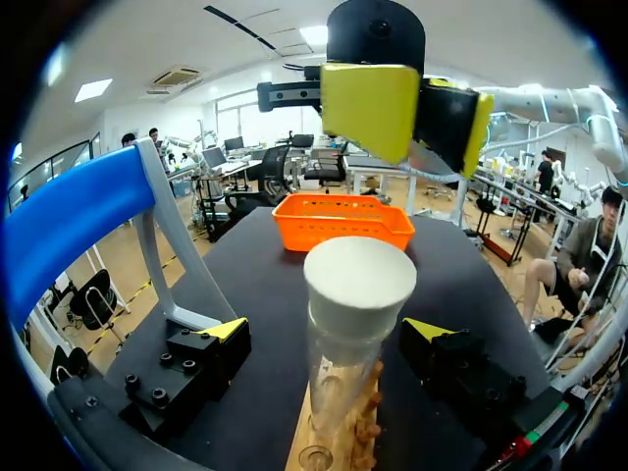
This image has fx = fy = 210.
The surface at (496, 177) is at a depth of 2.9 m.
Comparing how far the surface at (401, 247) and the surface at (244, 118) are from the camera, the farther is the surface at (244, 118).
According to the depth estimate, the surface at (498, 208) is 3.0 m from the camera.
